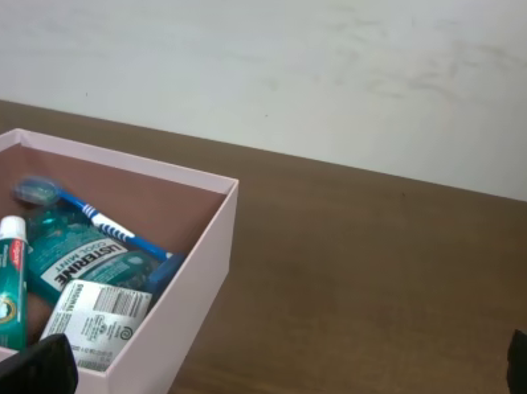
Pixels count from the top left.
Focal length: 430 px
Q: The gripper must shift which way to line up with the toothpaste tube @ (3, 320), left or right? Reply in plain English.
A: My answer: left.
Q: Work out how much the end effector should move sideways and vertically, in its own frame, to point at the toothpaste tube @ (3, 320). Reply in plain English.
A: You'd move 172 millimeters left and 106 millimeters down.
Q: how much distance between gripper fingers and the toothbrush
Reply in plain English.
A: approx 331 millimeters
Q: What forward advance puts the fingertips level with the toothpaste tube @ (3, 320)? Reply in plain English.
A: Around 136 millimeters forward.
